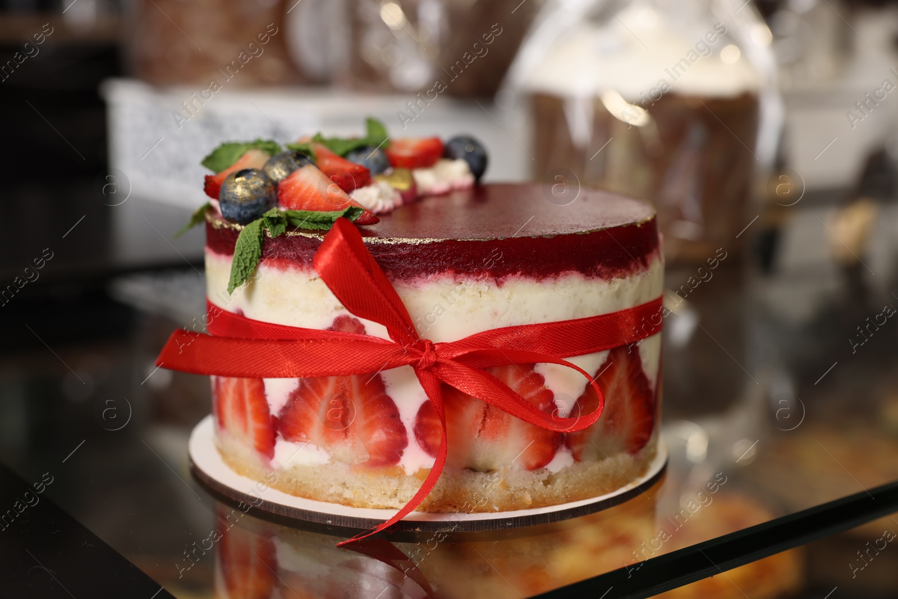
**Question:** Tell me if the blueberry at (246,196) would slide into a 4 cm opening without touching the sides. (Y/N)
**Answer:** Y

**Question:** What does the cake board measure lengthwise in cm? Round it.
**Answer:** around 16 cm

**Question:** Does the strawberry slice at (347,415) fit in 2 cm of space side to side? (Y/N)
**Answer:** N

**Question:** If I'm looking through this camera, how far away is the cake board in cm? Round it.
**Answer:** around 47 cm

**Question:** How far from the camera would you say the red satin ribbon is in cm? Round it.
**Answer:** around 46 cm

